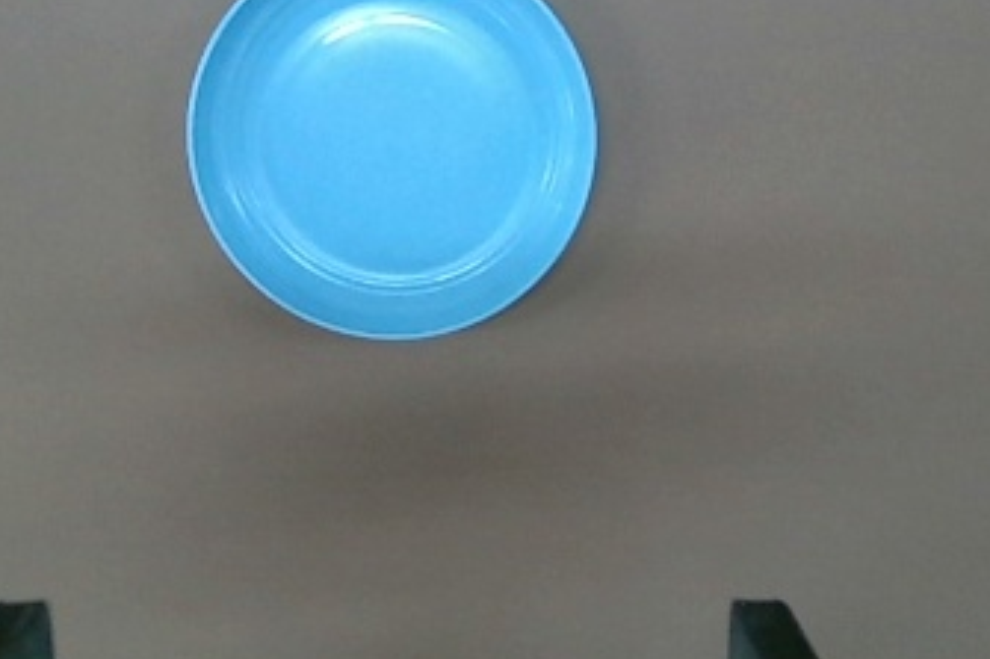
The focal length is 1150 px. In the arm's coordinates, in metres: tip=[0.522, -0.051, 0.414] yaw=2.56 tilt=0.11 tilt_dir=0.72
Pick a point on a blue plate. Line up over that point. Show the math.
Blue plate: pixel (394, 137)
Going straight down, the gripper lands at: (470, 156)
Offset right in the picture ≈ -0.038 m
Offset up in the picture ≈ 0.011 m
Picture right, in the arm's axes = (cos(yaw), sin(yaw)) = (cos(2.56), sin(2.56)) = (-0.836, 0.549)
Picture up, in the arm's axes = (-sin(yaw), cos(yaw)) = (-0.549, -0.836)
Move = offset right × picture right + offset up × picture up = -0.038 × (-0.836, 0.549) + 0.011 × (-0.549, -0.836) = (0.026, -0.030) m
Target = tip + move = (0.522, -0.051) + (0.026, -0.030) = (0.548, -0.081) m
Distance to move = √(0.026² + (-0.030)²) = 0.040 m
Lined up before moving (within 0.02 m)? 0.040 ≥ 0.02, so no
